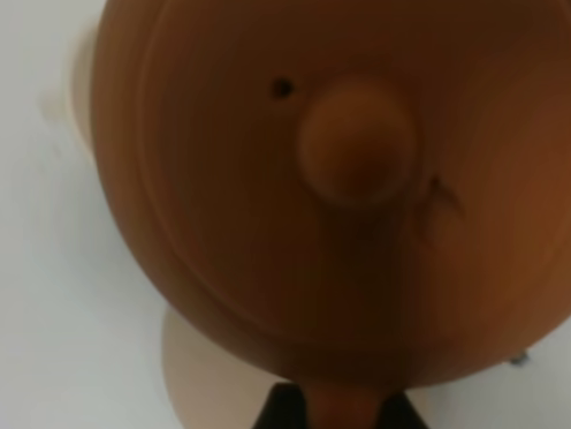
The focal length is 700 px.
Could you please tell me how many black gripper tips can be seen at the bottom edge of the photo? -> Two black tips
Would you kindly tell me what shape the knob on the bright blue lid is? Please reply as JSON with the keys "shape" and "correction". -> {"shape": "round", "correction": "The lid is brown, not bright blue."}
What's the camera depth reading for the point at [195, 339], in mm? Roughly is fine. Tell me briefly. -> I'd say 300 mm.
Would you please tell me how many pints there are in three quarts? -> There are six pints in three quarts.
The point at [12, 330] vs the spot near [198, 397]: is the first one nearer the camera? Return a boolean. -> false
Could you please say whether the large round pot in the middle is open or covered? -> The pot is covered.
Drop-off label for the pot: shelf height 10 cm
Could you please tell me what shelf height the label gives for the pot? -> 10 cm
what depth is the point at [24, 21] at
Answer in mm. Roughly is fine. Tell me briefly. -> I'd say 309 mm.
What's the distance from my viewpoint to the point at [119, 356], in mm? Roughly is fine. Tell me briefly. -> It's about 326 mm away.
